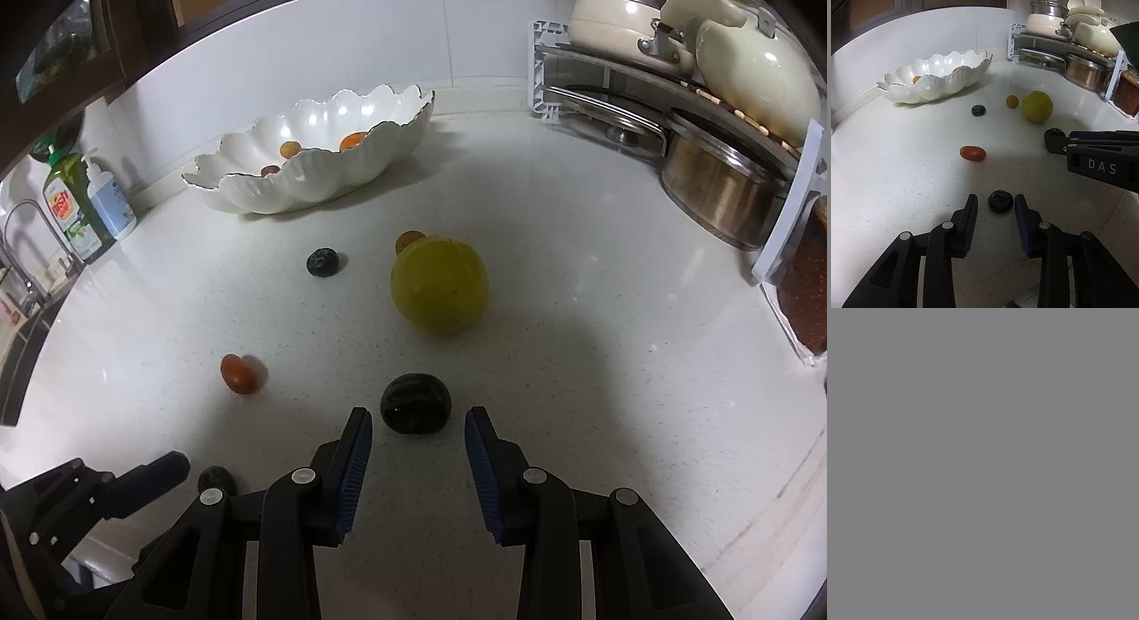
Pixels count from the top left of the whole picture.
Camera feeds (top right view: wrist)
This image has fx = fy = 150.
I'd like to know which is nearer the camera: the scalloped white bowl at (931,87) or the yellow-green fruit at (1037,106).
yellow-green fruit

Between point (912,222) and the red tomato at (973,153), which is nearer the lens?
point (912,222)

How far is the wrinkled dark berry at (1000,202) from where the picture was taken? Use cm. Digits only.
12

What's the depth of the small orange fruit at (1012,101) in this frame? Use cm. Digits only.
23

